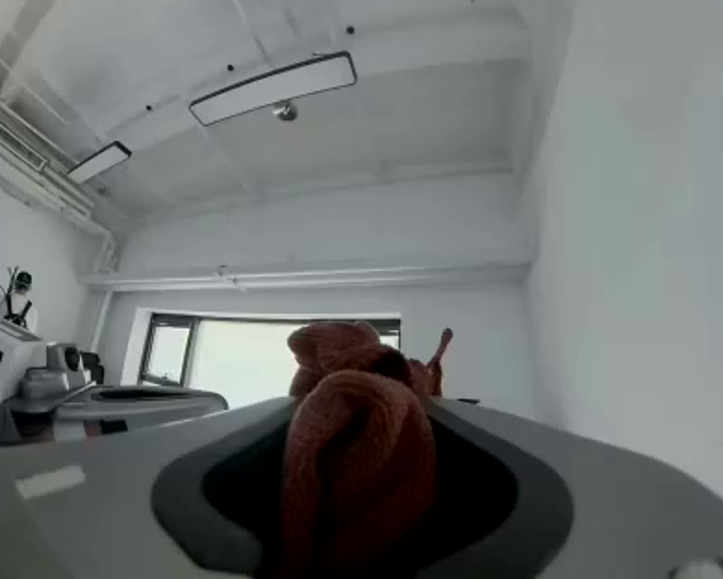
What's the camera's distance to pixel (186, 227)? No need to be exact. 3.5 metres
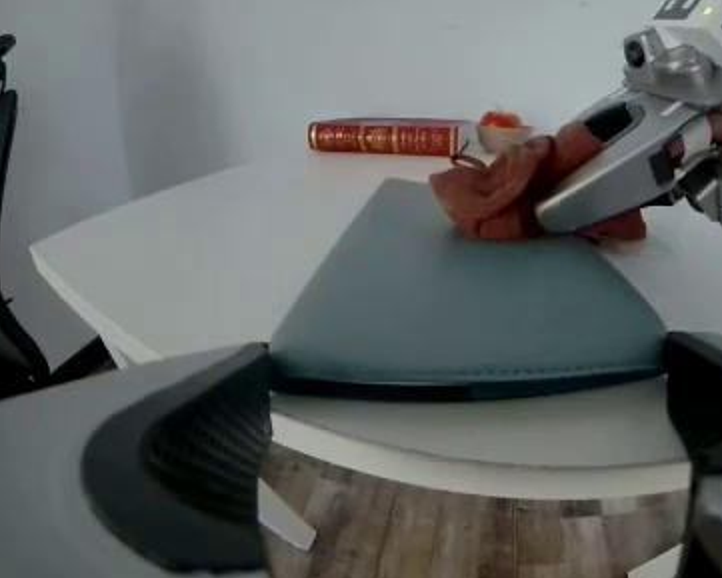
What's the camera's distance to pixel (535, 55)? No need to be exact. 0.4 metres
